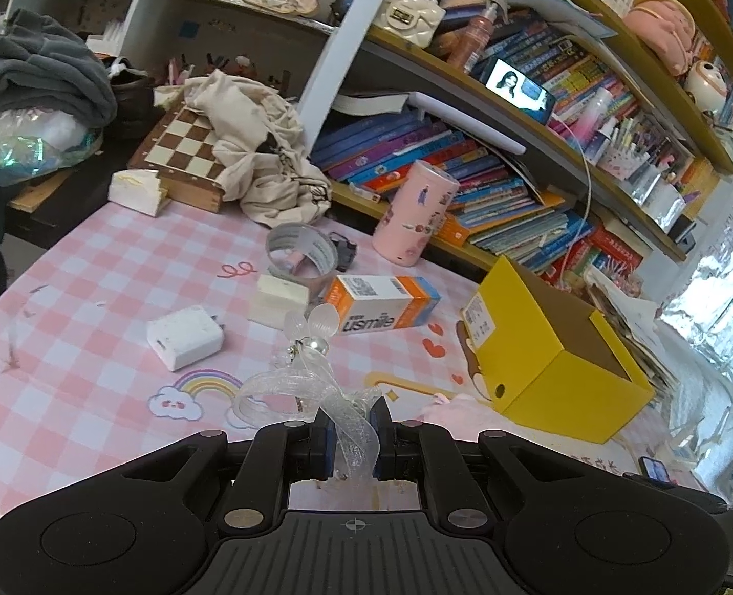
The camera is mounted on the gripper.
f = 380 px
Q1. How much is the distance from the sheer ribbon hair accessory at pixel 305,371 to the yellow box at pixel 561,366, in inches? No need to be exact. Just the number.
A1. 13

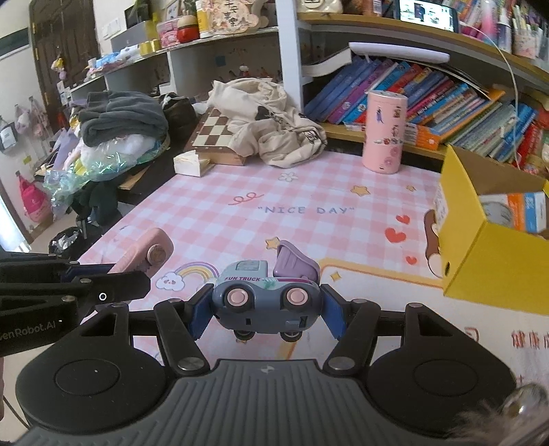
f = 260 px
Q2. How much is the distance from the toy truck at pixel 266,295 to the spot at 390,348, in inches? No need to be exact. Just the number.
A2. 7

